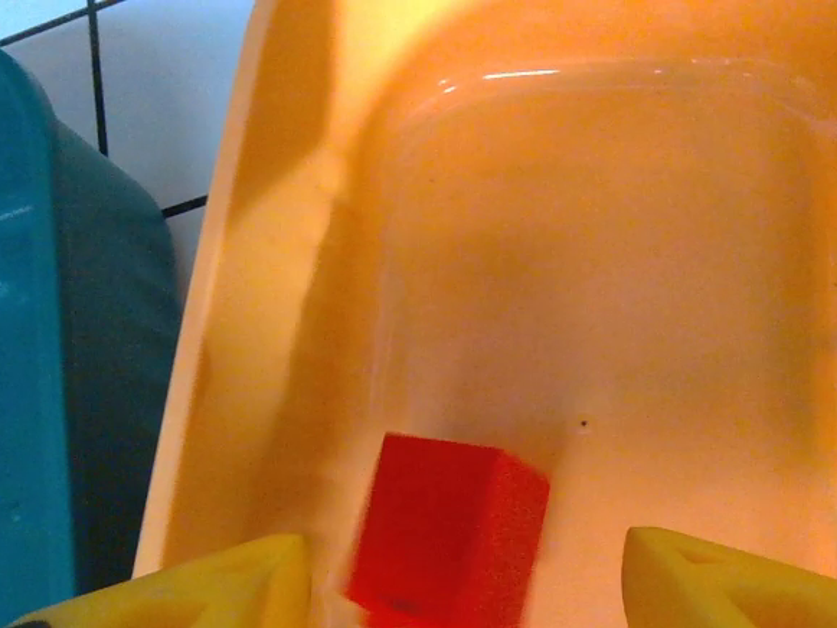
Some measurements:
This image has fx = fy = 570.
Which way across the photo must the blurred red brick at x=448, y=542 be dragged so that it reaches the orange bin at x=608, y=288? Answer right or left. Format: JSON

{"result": "right"}

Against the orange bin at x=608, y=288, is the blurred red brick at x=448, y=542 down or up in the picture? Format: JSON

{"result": "down"}

